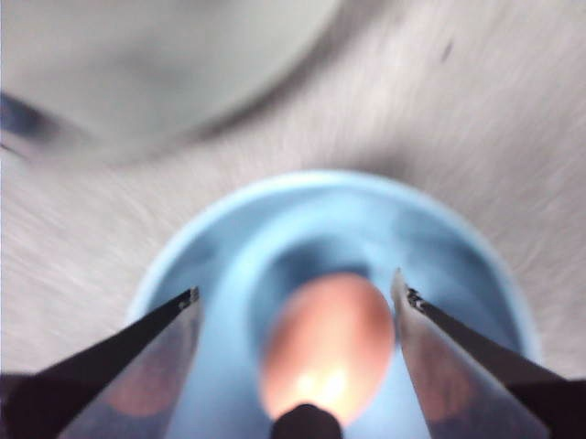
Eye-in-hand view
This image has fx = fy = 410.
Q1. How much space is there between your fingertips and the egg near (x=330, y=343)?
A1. 1.8 cm

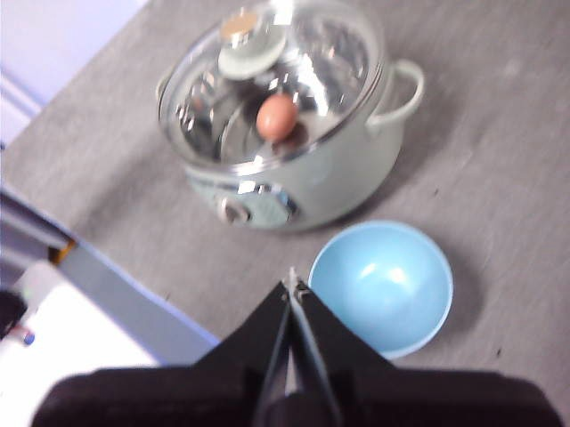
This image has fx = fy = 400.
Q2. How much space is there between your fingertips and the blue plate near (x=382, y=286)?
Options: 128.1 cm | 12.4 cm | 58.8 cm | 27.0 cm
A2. 27.0 cm

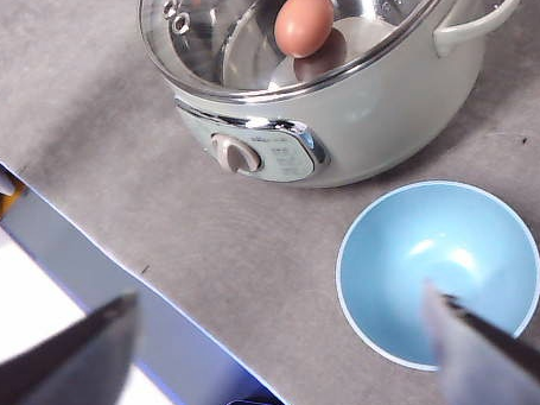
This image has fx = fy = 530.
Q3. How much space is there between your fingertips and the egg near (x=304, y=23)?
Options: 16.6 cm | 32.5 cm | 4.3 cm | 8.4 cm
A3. 32.5 cm

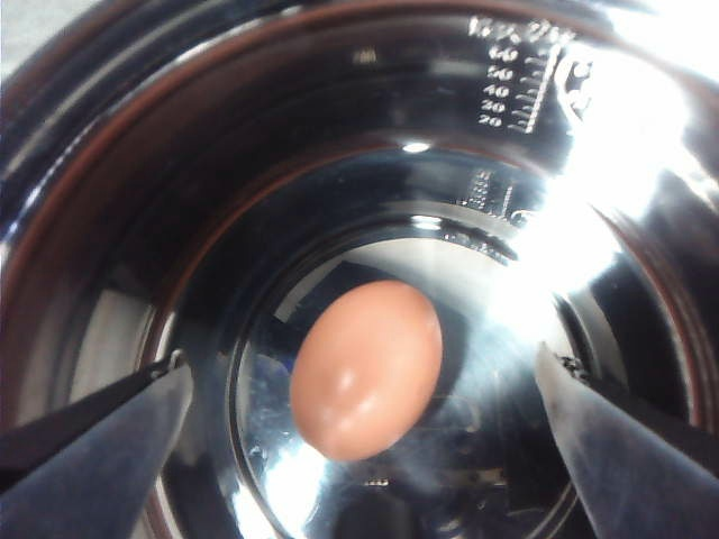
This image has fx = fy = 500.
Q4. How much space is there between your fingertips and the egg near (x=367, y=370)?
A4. 0.8 cm

